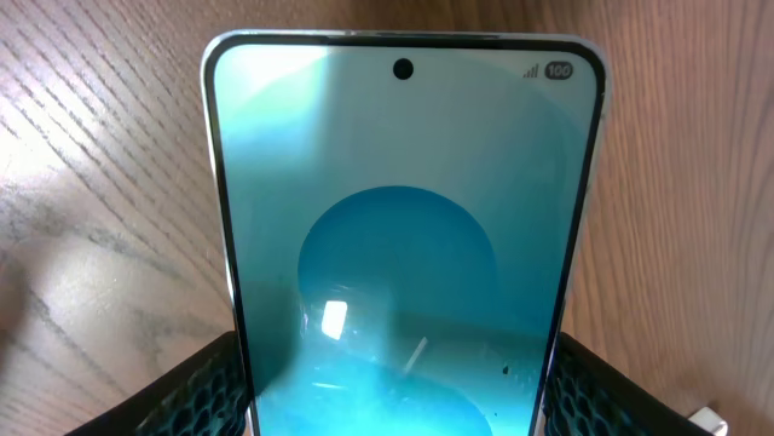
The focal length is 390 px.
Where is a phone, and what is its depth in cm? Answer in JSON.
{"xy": [404, 141], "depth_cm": 7.1}
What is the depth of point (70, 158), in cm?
17.2
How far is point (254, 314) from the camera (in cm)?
8.6
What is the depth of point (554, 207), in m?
0.07
